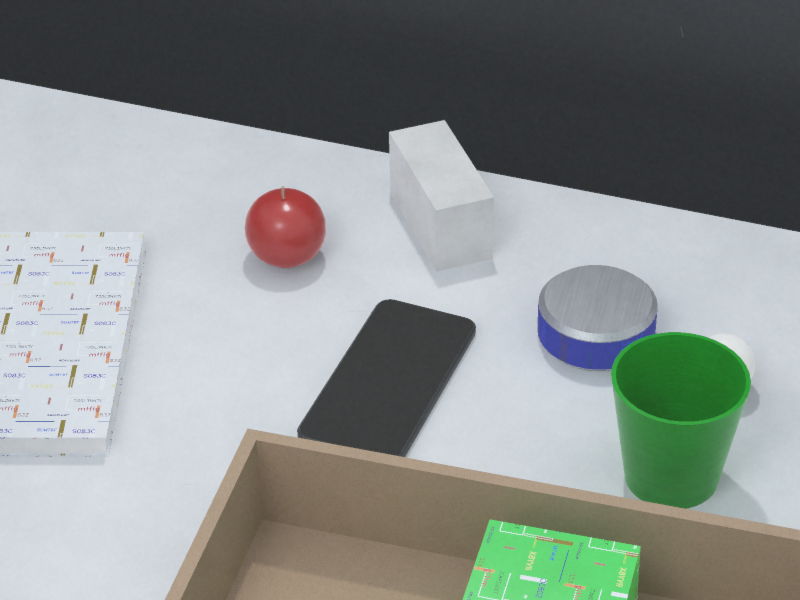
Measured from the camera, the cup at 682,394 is 142 centimeters away.
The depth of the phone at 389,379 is 148 centimeters.
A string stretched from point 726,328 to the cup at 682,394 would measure 13 centimeters.
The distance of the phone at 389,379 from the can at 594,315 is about 15 centimeters.
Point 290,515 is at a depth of 138 centimeters.
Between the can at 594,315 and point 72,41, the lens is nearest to the can at 594,315.
